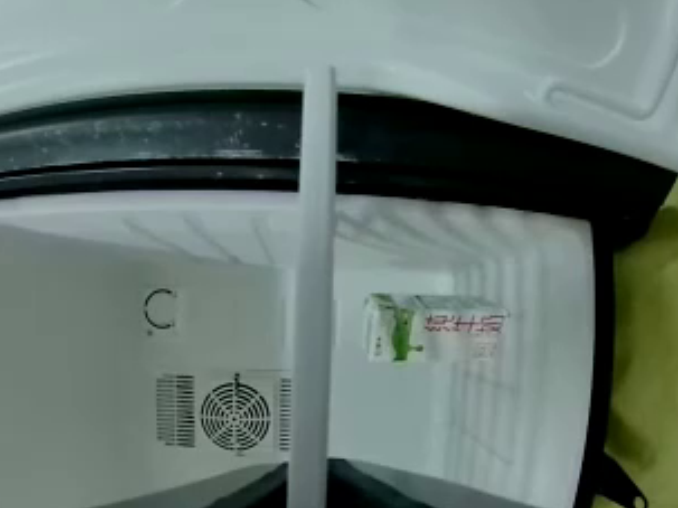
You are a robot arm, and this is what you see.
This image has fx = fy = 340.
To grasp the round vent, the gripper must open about 82 mm.
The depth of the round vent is 363 mm.
